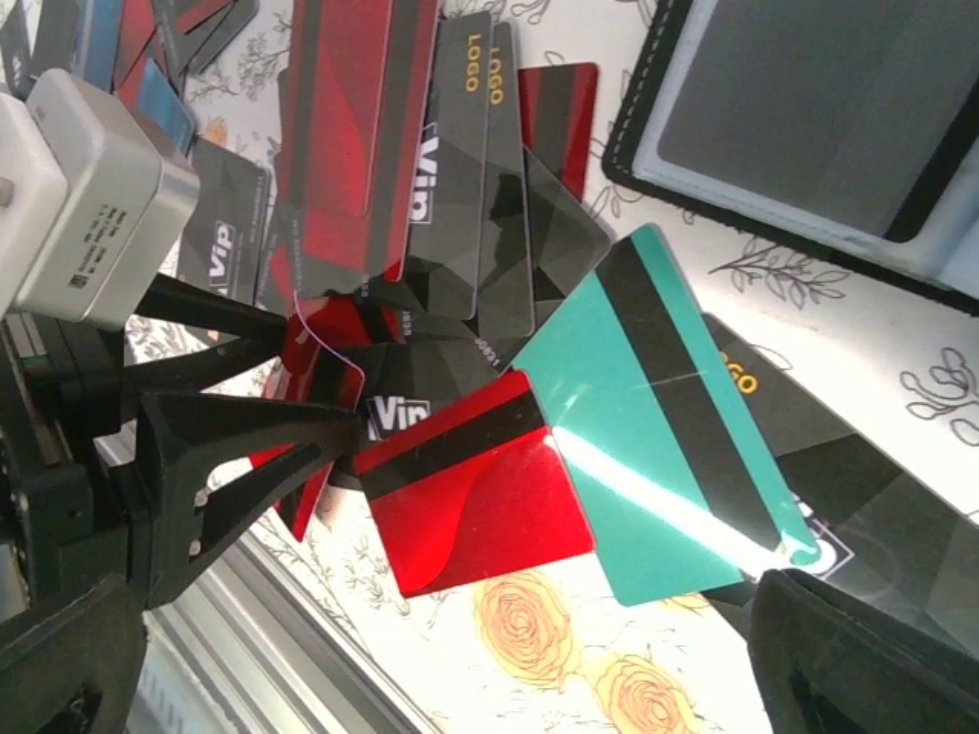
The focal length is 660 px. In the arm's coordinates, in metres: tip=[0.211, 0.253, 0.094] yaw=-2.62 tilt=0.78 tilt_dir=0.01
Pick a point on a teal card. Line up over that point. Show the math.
Teal card: pixel (686, 496)
Going straight down, the gripper lands at: (690, 486)
Gap right in the picture ≈ -0.001 m
Gap up in the picture ≈ -0.003 m
Picture right, in the arm's axes = (cos(yaw), sin(yaw)) = (cos(-2.62), sin(-2.62)) = (-0.867, -0.498)
Picture up, in the arm's axes = (-sin(yaw), cos(yaw)) = (0.498, -0.867)
Move = gap right × picture right + gap up × picture up = -0.001 × (-0.867, -0.498) + (-0.003) × (0.498, -0.867) = (-0.001, 0.003) m
New position = tip + move = (0.211, 0.253) + (-0.001, 0.003) = (0.210, 0.256) m
Length of the move = √((-0.001)² + 0.003²) = 0.003 m
Lined up before moving (within 0.02 m)? 0.003 < 0.02, so yes
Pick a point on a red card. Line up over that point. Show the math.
Red card: pixel (478, 516)
Going straight down, the gripper lands at: (690, 486)
Gap right in the picture ≈ -0.066 m
Gap up in the picture ≈ -0.021 m
Picture right, in the arm's axes = (cos(yaw), sin(yaw)) = (cos(-2.62), sin(-2.62)) = (-0.867, -0.498)
Picture up, in the arm's axes = (-sin(yaw), cos(yaw)) = (0.498, -0.867)
Move = gap right × picture right + gap up × picture up = -0.066 × (-0.867, -0.498) + (-0.021) × (0.498, -0.867) = (0.047, 0.051) m
New position = tip + move = (0.211, 0.253) + (0.047, 0.051) = (0.258, 0.304) m
Length of the move = √(0.047² + 0.051²) = 0.069 m
Lined up before moving (within 0.02 m)? 0.069 ≥ 0.02, so no
